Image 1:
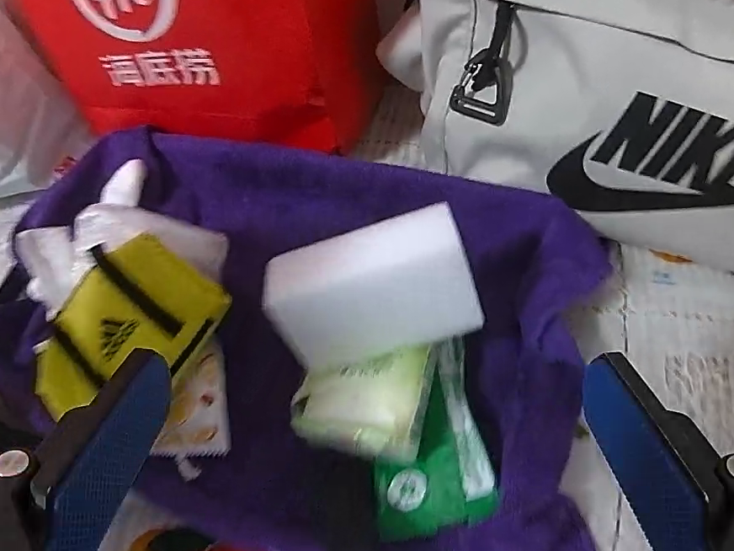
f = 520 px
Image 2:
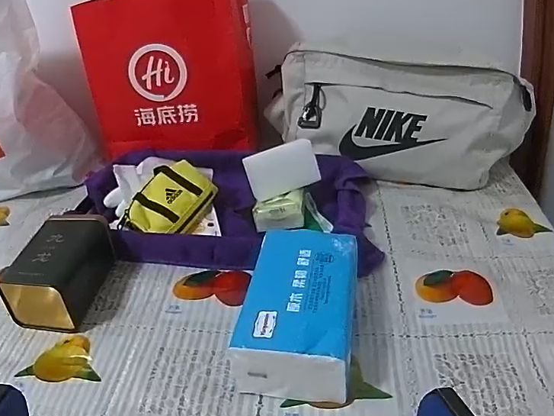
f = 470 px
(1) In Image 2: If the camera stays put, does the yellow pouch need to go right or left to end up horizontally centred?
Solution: right
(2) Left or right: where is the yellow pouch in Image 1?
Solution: left
